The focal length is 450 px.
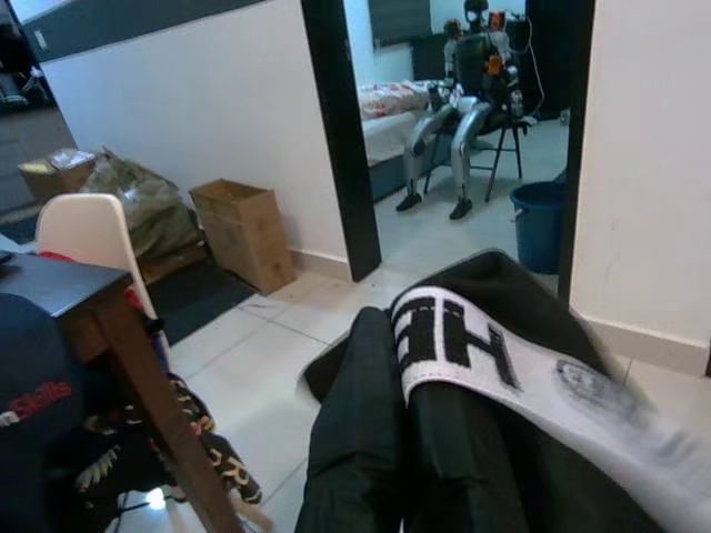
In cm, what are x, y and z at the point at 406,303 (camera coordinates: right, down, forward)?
(0.9, 0.8, 9.8)

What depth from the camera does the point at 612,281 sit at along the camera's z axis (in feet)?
3.684

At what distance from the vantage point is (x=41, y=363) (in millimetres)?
424

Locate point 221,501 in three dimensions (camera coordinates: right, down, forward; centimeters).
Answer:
(-21.6, 35.7, 69.0)

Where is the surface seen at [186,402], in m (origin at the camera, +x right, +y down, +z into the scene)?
(-0.262, 0.199, 0.670)

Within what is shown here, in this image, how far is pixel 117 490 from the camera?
580 mm

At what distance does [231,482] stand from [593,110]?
1025mm

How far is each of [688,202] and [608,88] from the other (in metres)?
0.296

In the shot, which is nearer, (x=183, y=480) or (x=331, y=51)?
(x=183, y=480)

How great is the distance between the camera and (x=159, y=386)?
0.579 meters

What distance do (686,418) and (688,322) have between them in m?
0.217

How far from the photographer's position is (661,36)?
0.869m

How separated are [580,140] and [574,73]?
0.474 ft

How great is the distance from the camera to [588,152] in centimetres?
102.8

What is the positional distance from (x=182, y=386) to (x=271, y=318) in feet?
3.016

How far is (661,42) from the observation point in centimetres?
87.2

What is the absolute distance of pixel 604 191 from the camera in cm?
104.3

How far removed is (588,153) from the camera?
1.029 meters

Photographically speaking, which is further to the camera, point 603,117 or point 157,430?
point 603,117

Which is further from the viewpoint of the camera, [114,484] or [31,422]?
[114,484]

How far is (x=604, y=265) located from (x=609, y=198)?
0.175m

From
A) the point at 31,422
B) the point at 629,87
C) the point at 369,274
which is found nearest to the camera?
the point at 31,422

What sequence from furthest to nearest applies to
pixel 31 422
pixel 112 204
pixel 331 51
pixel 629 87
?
pixel 331 51 → pixel 629 87 → pixel 112 204 → pixel 31 422
